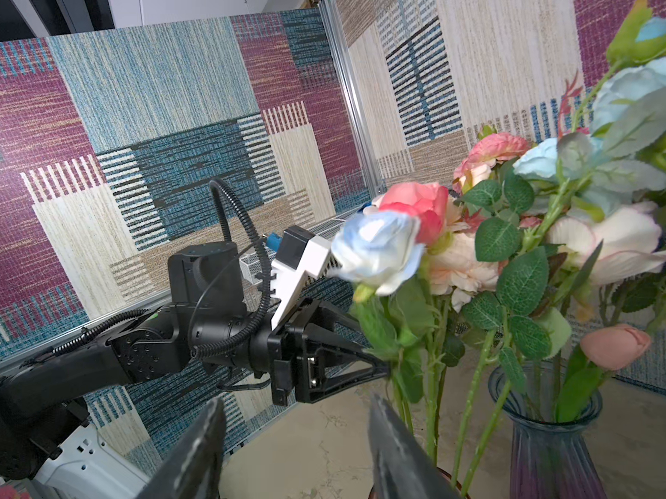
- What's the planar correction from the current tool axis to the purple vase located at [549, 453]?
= right: 0.284 m / down: 0.244 m
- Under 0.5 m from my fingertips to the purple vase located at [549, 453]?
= yes
